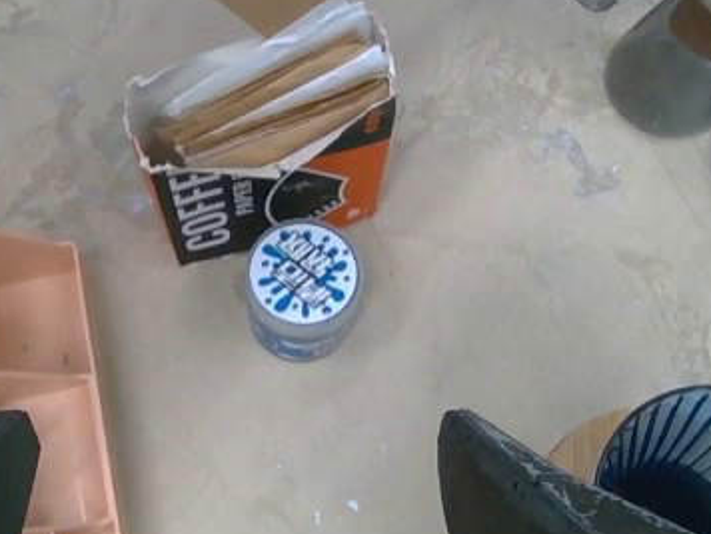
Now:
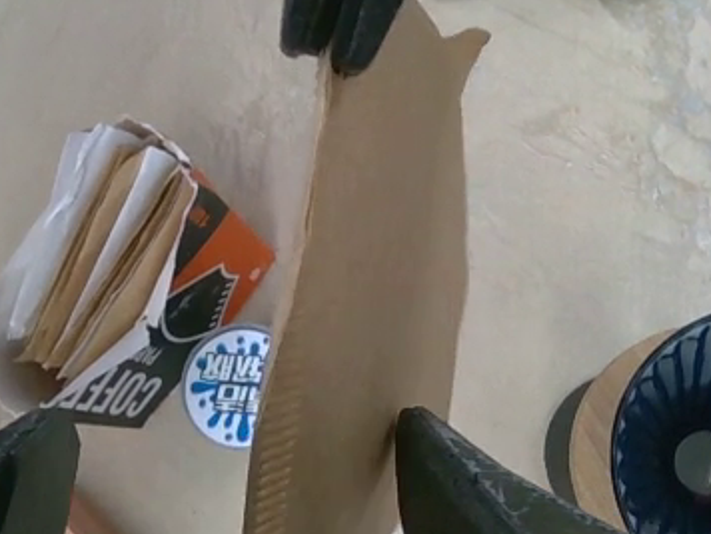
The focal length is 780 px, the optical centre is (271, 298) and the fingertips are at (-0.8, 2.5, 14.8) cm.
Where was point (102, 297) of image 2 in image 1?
[261, 126]
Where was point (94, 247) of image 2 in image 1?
[283, 87]
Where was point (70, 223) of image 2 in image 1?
[280, 57]
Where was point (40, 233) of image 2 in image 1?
[253, 49]
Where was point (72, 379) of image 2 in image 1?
[194, 167]
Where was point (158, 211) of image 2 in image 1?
[347, 95]
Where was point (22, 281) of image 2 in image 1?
[211, 74]
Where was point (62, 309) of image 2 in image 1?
[223, 115]
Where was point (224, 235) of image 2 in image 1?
[368, 156]
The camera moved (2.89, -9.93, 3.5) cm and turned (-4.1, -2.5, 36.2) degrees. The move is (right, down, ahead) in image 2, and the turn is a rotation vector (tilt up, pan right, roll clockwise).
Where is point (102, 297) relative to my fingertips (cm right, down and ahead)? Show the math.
Match in image 1: (261, 126)
Lens distortion: small
With the camera's turn undone = (261, 126) rotated by (4.1, 2.5, -36.2) degrees = (175, 100)
Parallax in y = 100 - 297 = -197 px
Pixels from centre = 100 - 298 = -198 px
Depth = (focal length * move down - pixels from centre * move ahead) / parallax = (780 * (-9.93) - (-198) * 3.5) / (-197) = (-7745.4 - (-693)) / (-197) = -7052.4 / (-197) = 35.8 cm
Right of the camera = (x - centre x) * depth / focal length = (102 - 271) * 35.8 / 780 = -7.8 cm
Down from the camera = (y - centre y) * depth / focal length = (297 - 298) * 35.8 / 780 = 0.0 cm
Offset = (right, down, depth) - fingertips = (-7.8, 0.0, 35.8) - (-0.8, 2.5, 14.8) = (-7.0, -2.5, 21.0) cm
Between the fingers? no
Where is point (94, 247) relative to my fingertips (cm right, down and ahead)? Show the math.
Match in image 1: (283, 87)
Lens distortion: small
With the camera's turn undone = (283, 87) rotated by (4.1, 2.5, -36.2) degrees = (169, 54)
Parallax in y = 54 - 247 = -193 px
Pixels from centre = 54 - 298 = -244 px
Depth = (focal length * move down - pixels from centre * move ahead) / parallax = (780 * (-9.93) - (-244) * 3.5) / (-193) = (-7745.4 - (-854)) / (-193) = -6891.4 / (-193) = 35.7 cm
Right of the camera = (x - centre x) * depth / focal length = (94 - 271) * 35.7 / 780 = -8.1 cm
Down from the camera = (y - centre y) * depth / focal length = (247 - 298) * 35.7 / 780 = -2.3 cm
Offset = (right, down, depth) - fingertips = (-8.1, -2.3, 35.7) - (-0.8, 2.5, 14.8) = (-7.3, -4.8, 20.9) cm
Between the fingers? no
